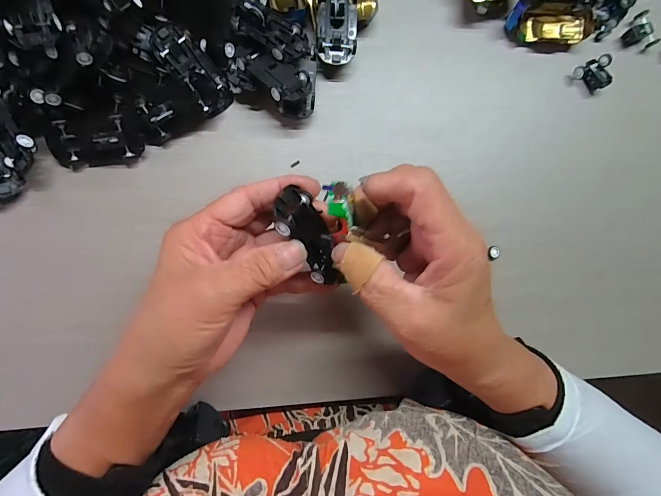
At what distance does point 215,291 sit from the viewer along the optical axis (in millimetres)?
165

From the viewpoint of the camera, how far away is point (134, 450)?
0.19m

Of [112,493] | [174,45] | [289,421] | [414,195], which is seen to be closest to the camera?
[414,195]

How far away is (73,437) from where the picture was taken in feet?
0.60

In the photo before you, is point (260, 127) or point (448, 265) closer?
point (448, 265)

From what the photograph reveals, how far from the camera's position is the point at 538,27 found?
0.31m

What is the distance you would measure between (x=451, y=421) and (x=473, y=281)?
10.6 centimetres

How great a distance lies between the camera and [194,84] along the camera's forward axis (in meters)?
0.25

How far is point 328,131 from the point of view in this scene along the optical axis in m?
0.29

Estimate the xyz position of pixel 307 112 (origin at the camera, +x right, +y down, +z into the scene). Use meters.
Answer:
(-0.018, -0.107, 0.269)

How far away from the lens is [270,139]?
0.28 meters

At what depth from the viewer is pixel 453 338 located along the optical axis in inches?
6.78

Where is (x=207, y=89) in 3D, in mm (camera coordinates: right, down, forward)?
(-92, -118, 255)

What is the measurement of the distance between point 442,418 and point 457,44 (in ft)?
0.98

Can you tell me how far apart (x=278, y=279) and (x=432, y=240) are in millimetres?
82

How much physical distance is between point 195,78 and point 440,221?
0.677ft

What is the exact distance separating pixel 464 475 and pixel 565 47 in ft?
1.18

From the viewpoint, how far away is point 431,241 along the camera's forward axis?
0.17m

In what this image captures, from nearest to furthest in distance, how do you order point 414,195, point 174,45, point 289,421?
point 414,195 → point 174,45 → point 289,421

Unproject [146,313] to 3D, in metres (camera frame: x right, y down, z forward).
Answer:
(-0.090, 0.032, 0.169)

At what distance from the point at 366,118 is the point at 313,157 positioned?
5.7 centimetres

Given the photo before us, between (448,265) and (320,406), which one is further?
(320,406)

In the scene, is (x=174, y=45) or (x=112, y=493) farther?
(x=174, y=45)
